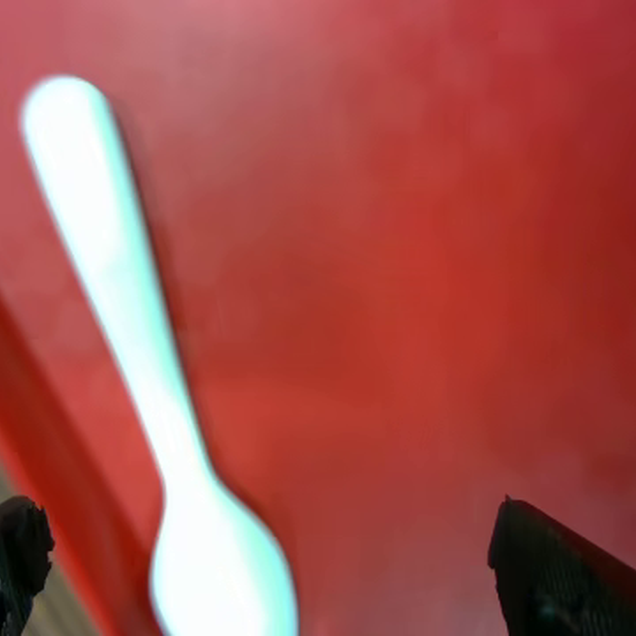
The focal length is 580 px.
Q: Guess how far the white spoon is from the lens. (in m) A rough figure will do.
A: The camera is separated from the white spoon by 0.15 metres.
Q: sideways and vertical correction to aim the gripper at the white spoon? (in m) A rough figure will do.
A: The lateral and vertical move bringing the gripper in line with the white spoon is 0.01 metres to the left and 0.06 metres down.
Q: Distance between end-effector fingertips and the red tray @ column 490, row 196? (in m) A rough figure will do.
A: Measured at the fingertips, my distance to the red tray is 0.10 metres.
